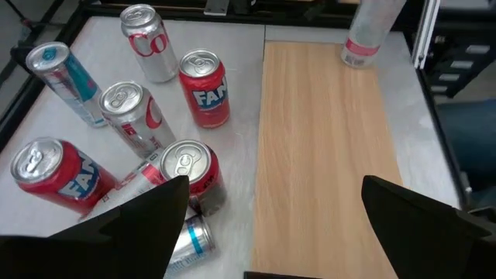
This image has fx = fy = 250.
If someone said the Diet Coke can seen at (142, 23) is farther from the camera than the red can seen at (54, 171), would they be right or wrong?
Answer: Right
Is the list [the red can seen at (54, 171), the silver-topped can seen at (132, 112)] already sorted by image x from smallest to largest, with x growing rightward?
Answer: Yes
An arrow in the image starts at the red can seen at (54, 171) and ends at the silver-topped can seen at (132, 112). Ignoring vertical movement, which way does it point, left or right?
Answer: Right
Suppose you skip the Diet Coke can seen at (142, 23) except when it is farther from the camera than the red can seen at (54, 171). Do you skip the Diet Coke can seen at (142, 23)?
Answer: No
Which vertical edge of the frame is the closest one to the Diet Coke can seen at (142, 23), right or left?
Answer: Left
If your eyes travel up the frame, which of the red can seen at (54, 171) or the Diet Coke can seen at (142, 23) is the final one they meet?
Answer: The Diet Coke can
